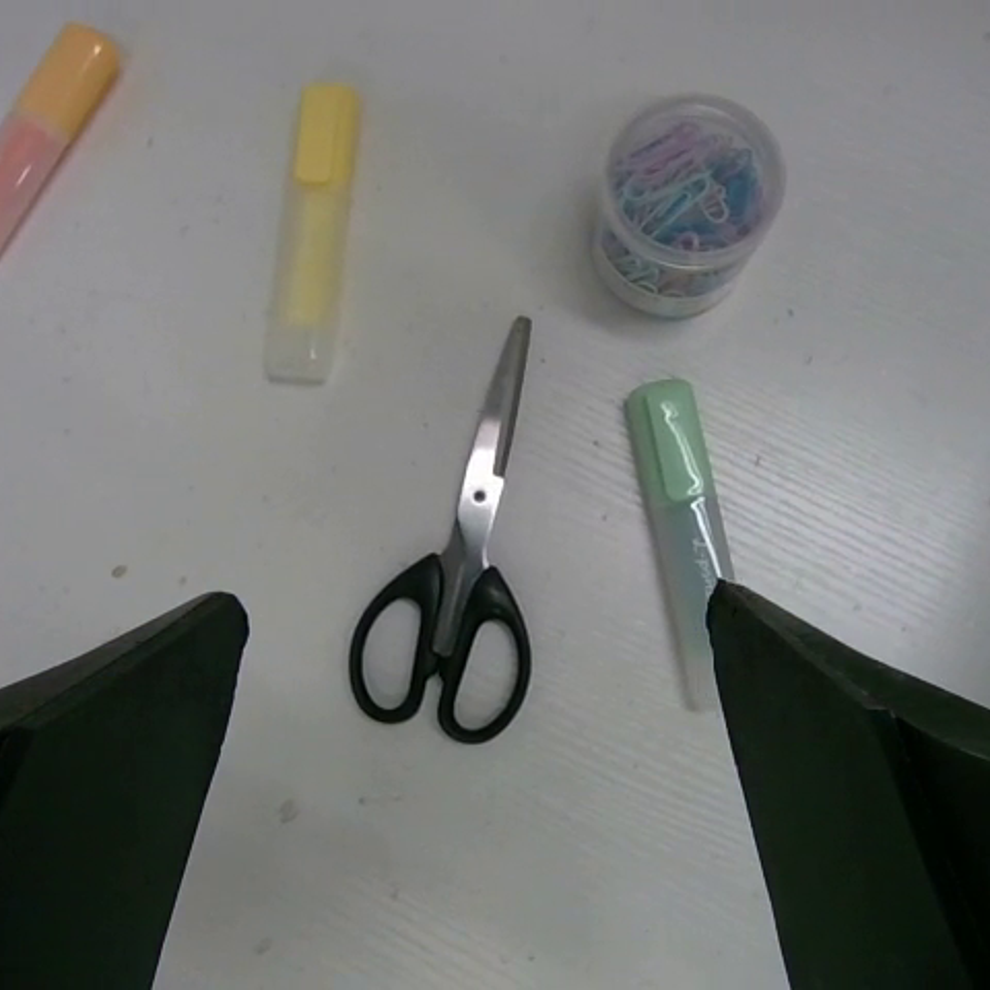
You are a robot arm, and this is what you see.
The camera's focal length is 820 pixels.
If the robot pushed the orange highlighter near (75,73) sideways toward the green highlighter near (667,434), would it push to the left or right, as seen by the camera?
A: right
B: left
A
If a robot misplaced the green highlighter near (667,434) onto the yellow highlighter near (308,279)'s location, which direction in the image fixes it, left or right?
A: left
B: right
B
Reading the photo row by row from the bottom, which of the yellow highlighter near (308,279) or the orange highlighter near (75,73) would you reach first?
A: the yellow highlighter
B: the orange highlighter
A
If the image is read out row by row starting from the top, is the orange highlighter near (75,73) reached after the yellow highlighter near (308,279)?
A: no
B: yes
A
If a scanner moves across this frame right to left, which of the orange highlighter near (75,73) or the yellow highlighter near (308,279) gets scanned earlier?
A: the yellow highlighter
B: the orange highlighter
A
